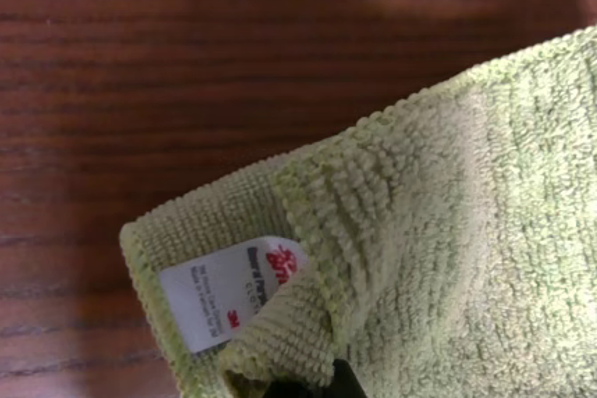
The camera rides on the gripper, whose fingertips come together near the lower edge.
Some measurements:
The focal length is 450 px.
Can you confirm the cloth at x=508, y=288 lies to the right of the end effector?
Yep.

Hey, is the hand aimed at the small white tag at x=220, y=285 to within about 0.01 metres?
Nope.

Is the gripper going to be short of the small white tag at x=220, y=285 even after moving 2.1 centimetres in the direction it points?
Nope.

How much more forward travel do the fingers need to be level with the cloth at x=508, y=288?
2.8 centimetres.

